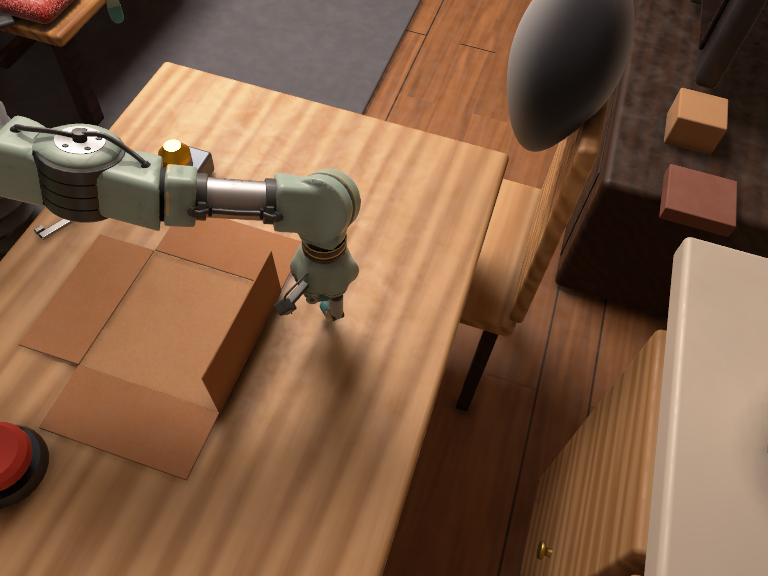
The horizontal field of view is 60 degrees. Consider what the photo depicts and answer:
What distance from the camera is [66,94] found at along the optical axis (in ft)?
7.48

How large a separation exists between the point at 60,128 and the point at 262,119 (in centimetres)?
55.2

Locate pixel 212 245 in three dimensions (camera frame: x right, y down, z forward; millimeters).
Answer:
(-280, -69, 1089)

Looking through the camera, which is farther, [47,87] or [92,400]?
[47,87]

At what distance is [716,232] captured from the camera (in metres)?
1.53

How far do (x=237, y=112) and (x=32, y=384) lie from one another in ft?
2.02

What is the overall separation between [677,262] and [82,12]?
5.774 feet

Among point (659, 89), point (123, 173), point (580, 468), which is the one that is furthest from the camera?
point (659, 89)

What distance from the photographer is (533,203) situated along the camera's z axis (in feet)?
4.97

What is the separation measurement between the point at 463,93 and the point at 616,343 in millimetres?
1096

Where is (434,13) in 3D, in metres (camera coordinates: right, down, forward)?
(0.205, -1.114, 2.712)

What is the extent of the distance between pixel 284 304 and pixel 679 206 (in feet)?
3.47

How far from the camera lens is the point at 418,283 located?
108.0 centimetres

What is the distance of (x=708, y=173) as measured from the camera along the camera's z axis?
5.411 feet

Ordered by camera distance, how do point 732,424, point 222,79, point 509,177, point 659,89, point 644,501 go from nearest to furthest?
point 732,424
point 644,501
point 222,79
point 659,89
point 509,177

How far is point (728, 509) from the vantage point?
0.73 m

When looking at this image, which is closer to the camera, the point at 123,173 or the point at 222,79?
the point at 123,173

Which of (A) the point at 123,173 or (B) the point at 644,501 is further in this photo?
(B) the point at 644,501

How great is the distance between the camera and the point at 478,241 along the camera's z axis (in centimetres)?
113.7

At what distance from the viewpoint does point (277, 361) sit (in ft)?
3.23

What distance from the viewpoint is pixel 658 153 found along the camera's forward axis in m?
1.68

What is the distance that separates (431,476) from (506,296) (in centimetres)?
53.7

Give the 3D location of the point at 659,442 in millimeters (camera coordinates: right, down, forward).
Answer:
(331, 185, 802)
